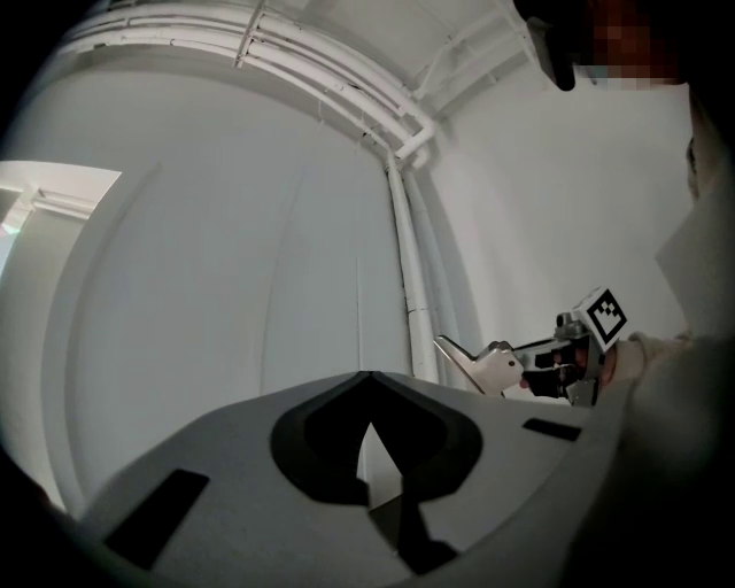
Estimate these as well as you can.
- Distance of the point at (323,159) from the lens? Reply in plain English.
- Along the camera's viewing axis, the point at (323,159) is 69.2 centimeters out.
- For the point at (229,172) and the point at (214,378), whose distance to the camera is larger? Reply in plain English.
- Between the point at (229,172) and the point at (214,378), the one lying at greater depth is the point at (229,172).
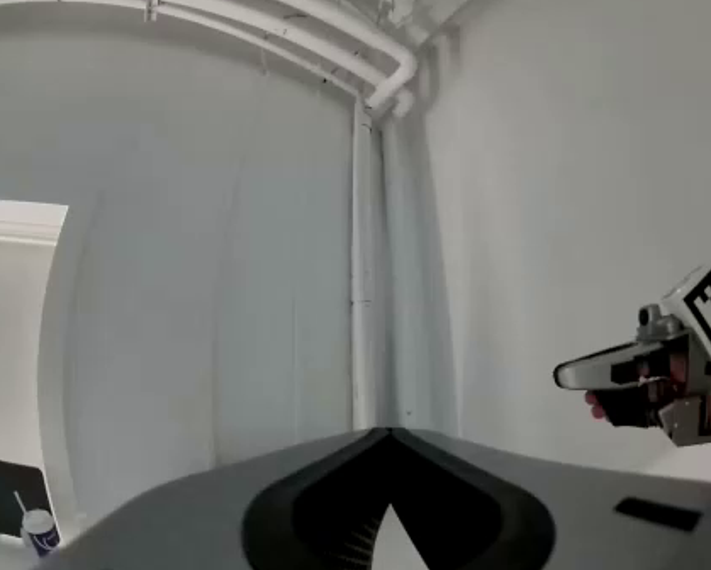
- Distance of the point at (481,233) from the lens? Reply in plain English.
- Along the camera's viewing axis, the point at (481,233) is 111.6 centimeters out.
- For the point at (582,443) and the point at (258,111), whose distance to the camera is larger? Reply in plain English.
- Between the point at (582,443) and the point at (258,111), the one lying at greater depth is the point at (258,111).
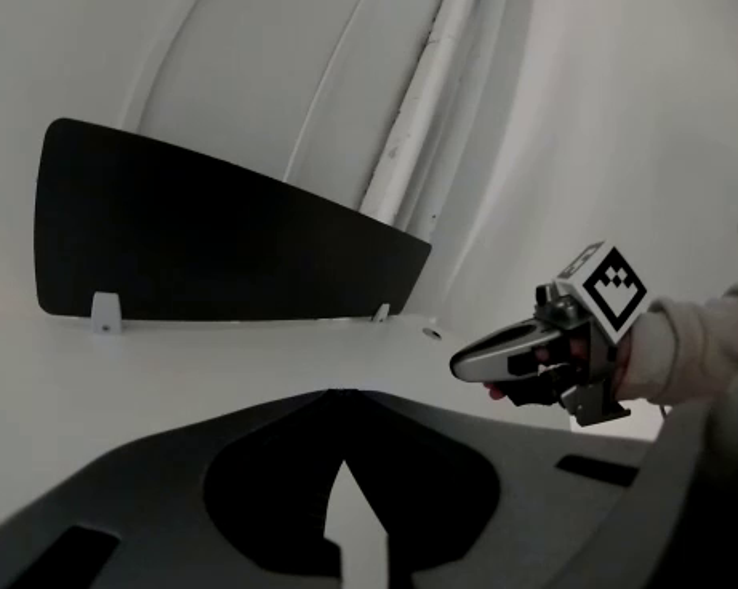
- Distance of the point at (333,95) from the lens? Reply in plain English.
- Along the camera's viewing axis, the point at (333,95) is 41.2 centimeters out.
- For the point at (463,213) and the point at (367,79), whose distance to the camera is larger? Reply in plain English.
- Between the point at (463,213) and the point at (367,79), the one lying at greater depth is the point at (463,213).
